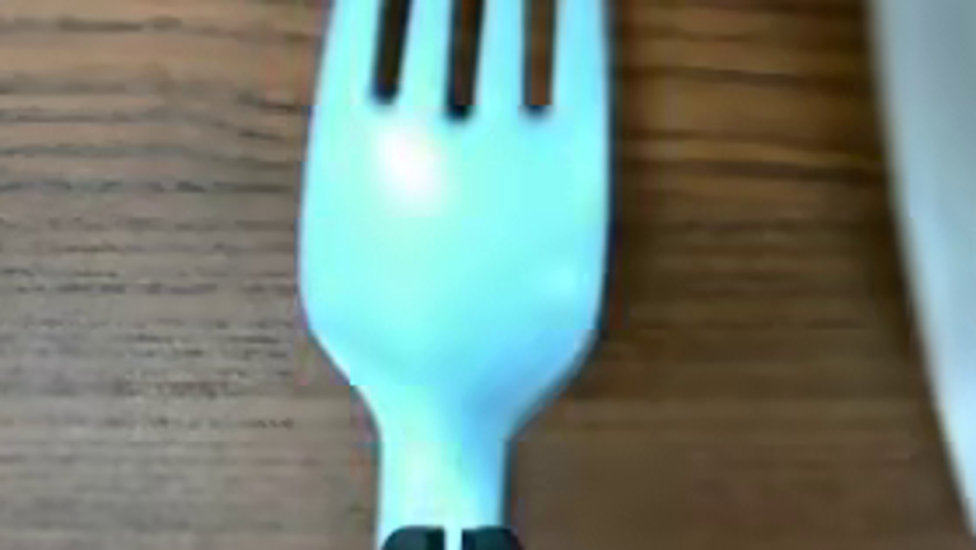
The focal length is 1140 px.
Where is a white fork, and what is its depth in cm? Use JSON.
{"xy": [456, 204], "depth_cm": 9.4}
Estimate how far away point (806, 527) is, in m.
0.115
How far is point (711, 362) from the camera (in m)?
0.109
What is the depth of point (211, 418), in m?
0.114
